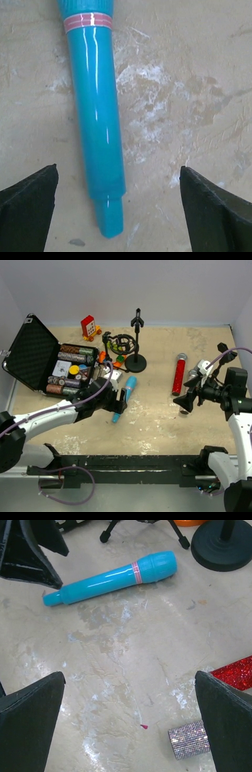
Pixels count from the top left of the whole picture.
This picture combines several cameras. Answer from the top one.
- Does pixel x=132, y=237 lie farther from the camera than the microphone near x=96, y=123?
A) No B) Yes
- B
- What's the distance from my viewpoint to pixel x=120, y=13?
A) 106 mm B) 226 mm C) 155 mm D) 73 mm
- B
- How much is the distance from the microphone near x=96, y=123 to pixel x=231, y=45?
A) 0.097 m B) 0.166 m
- B
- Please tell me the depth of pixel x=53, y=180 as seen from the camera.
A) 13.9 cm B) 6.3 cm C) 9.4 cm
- A
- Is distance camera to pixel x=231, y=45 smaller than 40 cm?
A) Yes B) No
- A
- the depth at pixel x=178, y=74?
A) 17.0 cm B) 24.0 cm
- B
